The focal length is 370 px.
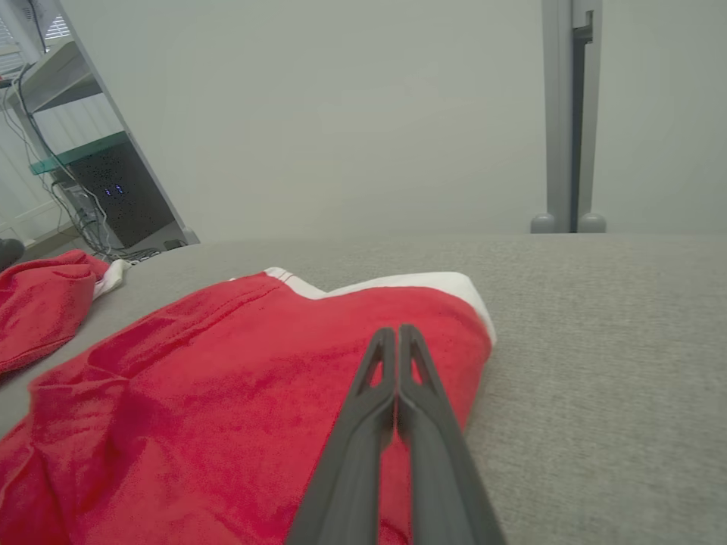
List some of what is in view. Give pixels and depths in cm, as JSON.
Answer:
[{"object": "crumpled garment", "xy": [18, 317], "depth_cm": 35.9}]

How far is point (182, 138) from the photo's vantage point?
0.943 m

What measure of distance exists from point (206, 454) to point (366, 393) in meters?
0.090

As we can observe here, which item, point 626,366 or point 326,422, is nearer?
point 326,422

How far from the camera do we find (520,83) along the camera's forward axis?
20.85 inches

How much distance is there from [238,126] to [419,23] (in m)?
0.448

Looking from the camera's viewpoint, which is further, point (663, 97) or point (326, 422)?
point (663, 97)

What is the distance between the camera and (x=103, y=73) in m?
0.942

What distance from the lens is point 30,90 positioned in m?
1.491

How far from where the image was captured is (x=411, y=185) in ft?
2.311

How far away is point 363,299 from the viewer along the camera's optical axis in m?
0.175

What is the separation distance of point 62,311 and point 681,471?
479 millimetres

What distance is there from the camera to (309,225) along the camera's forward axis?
0.897 m

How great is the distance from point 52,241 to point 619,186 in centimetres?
323.1

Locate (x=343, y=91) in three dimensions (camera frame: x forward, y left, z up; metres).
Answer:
(0.672, 0.035, 0.313)

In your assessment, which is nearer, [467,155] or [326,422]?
[326,422]

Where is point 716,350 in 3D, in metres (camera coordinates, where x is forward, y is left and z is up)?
(0.153, -0.161, -0.035)

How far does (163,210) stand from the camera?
2.295 metres
